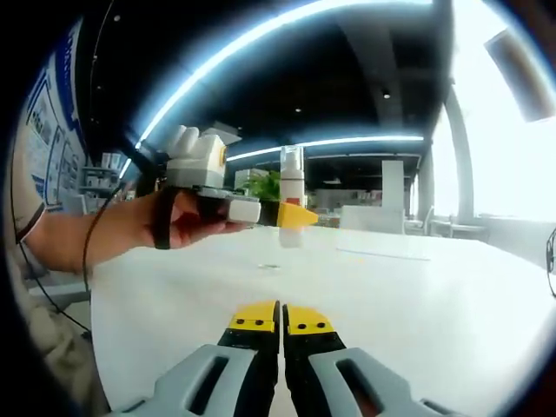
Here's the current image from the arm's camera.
1. Guess how far the bottle near (x=292, y=186) is from the lens. Measure in centimetres. No need to be exact. Write numbers in words.
twenty-one centimetres
2. Estimate the camera's range to the white table near (x=417, y=295). Measure in centimetres. No need to be exact. Write numbers in words.
twenty centimetres
3. Point (x=304, y=90) closer than point (x=230, y=218)? (Y/N)
N
4. Camera-to-point (x=334, y=263) range in centimetres? No need to be exact. Write numbers in words.
thirty-nine centimetres
5. From the camera, how far is point (x=252, y=274) in centimetres? No need to be exact. Write numbers in words.
thirty-one centimetres
